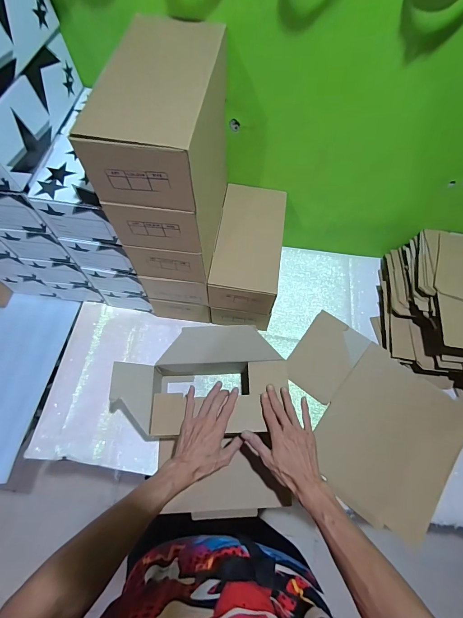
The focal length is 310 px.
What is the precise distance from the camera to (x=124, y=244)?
526 millimetres

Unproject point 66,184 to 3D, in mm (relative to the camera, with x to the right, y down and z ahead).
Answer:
(-254, -191, 475)

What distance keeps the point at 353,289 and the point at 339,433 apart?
0.377 meters

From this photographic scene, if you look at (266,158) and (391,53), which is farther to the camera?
(266,158)

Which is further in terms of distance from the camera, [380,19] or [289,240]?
[289,240]

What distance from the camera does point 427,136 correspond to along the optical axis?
0.570 metres

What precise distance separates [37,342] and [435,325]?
0.916 metres

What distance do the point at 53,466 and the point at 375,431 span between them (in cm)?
136.4

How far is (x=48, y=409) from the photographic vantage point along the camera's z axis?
69.4 centimetres

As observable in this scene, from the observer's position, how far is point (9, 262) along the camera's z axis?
66.0 centimetres

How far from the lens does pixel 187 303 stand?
69.5cm

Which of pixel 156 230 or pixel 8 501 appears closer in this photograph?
pixel 156 230

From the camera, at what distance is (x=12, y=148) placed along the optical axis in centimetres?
42.8

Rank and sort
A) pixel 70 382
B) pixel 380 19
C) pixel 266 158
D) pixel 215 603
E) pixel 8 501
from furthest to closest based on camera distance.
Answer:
pixel 8 501 → pixel 70 382 → pixel 266 158 → pixel 380 19 → pixel 215 603

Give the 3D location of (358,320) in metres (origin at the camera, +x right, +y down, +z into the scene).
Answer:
(0.327, 0.031, 0.800)

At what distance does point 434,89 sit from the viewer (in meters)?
0.494

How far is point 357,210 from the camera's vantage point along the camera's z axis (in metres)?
0.734

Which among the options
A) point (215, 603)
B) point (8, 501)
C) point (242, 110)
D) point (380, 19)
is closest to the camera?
point (215, 603)

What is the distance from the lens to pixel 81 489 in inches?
55.54

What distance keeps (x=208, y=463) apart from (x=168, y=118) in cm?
52.3

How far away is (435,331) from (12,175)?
0.820m

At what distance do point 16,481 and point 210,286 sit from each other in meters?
1.351

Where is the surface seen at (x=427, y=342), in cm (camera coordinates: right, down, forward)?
(44.4, 7.6, 70.0)
